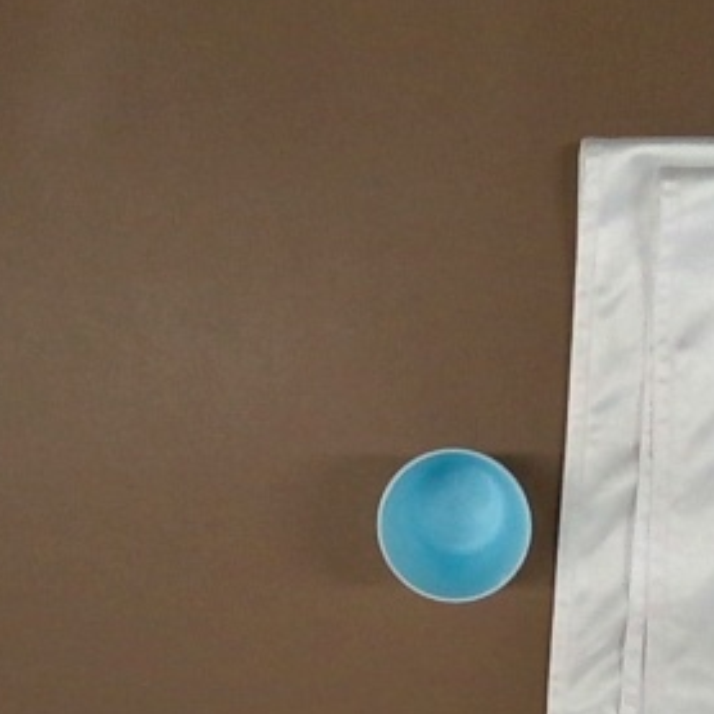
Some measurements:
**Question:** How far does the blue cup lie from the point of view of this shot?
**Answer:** About 55.6 cm.

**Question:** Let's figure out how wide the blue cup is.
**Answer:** That'd be about 8.2 cm.

